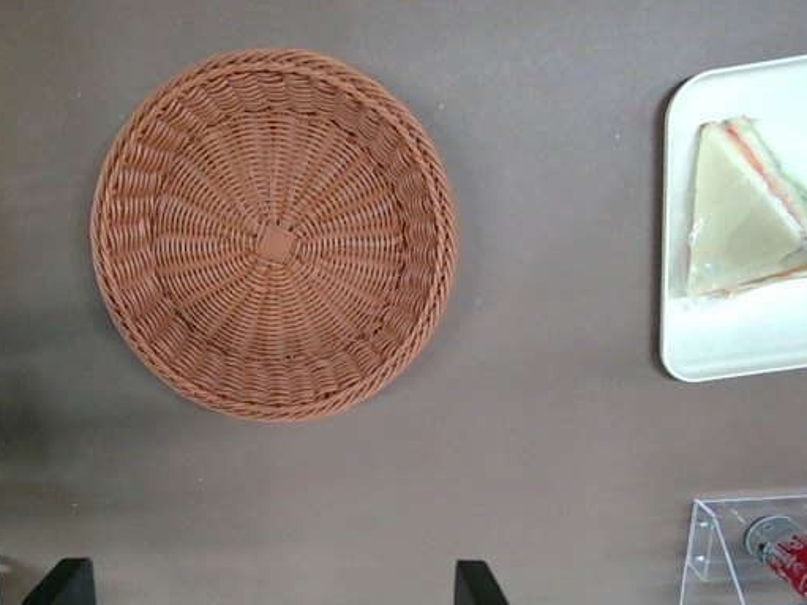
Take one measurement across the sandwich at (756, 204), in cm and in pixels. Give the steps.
Real span ≈ 13.7 cm
Edges: (756, 124), (756, 286)
Span in pixels = 286 − 124 = 162 px
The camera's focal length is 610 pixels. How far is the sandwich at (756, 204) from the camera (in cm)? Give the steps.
Distance from the camera = focal length × real span / span in pixels = 610 × 13.7 / 162 = 51.6 cm
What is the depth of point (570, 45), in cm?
48.9
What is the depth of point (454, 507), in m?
0.618
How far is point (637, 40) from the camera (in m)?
0.487
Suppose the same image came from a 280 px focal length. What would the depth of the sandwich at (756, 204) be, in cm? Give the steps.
Distance from the camera = focal length × real span / span in pixels = 280 × 13.7 / 162 = 23.7 cm
